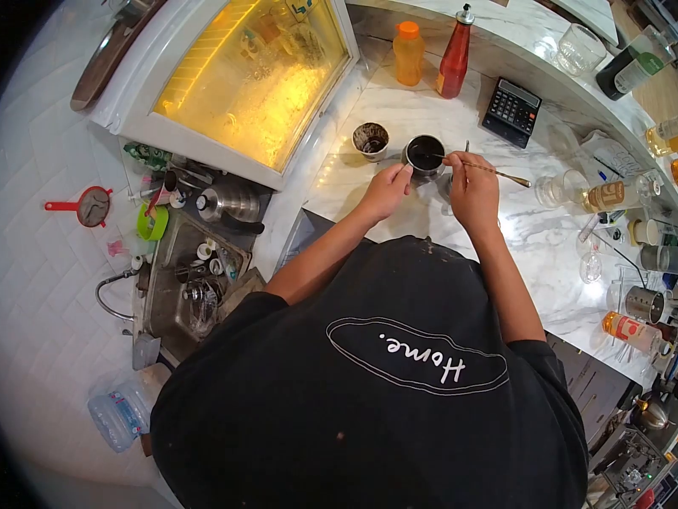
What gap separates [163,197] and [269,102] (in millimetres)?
490

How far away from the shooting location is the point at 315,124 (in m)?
0.594

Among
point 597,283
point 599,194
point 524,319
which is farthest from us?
point 597,283

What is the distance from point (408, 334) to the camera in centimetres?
21.1

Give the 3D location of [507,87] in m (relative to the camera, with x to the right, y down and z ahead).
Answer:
(0.413, -0.438, 0.459)

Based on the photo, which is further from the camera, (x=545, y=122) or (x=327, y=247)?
(x=545, y=122)

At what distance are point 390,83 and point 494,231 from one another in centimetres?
50.0

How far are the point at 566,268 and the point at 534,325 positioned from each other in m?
0.342

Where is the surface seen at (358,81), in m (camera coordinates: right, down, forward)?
(0.041, -0.470, 0.594)

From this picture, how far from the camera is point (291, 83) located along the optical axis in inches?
16.98

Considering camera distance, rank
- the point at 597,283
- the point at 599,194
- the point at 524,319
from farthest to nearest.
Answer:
the point at 597,283 → the point at 599,194 → the point at 524,319

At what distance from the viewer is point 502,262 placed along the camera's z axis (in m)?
0.326

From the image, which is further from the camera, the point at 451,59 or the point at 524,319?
the point at 451,59

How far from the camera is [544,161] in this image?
48.9cm

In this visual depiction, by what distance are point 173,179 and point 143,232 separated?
256 mm

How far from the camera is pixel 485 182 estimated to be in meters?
0.306

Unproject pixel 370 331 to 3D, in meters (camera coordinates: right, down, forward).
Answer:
(0.025, 0.063, 0.209)

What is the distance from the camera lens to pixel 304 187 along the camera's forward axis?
0.637 m

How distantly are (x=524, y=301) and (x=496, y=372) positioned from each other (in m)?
0.214

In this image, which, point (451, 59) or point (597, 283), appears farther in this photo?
point (597, 283)

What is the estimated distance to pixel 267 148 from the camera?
50.8cm

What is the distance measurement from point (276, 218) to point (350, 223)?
0.290 m

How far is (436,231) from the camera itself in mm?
575
